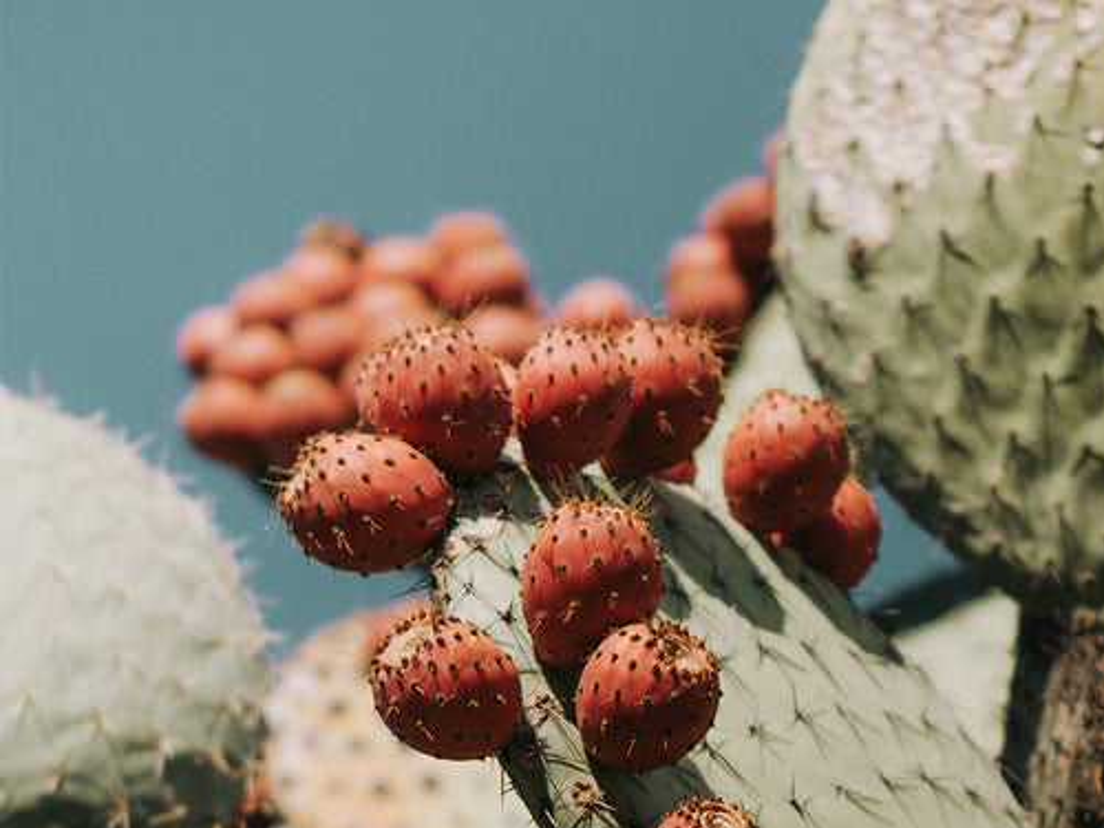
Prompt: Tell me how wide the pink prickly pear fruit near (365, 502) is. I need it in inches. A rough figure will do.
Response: The estimated width of the pink prickly pear fruit near (365, 502) is 2 inches.

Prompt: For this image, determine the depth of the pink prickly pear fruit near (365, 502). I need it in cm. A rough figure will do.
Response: The distance between the lens and the pink prickly pear fruit near (365, 502) is 82 centimeters.

